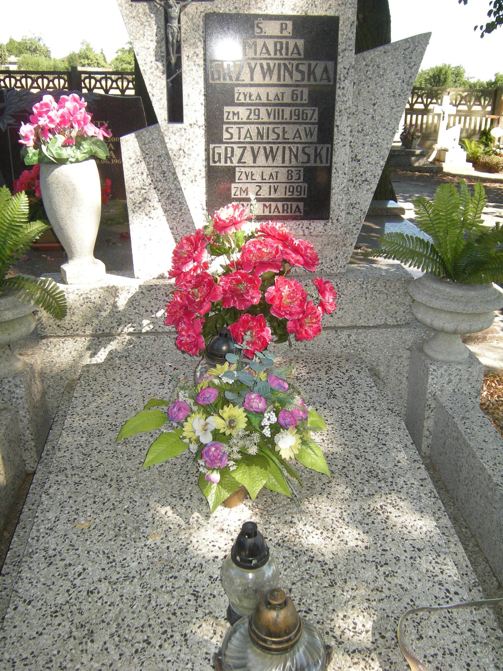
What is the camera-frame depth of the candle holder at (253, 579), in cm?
114.0
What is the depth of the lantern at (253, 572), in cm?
114.0
